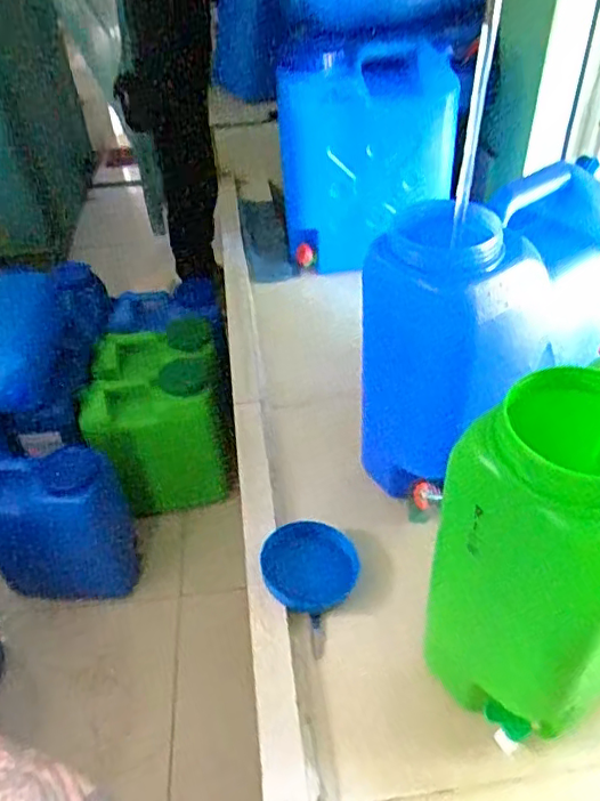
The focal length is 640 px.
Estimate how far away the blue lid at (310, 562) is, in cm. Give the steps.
Edges: (260, 567), (360, 567)
True size: about 13.1 cm
Size in pixels = 360 - 260 = 100 px
Depth = focal length * true size / size in pixels = 640 * 13.1 / 100 = 83.8 cm
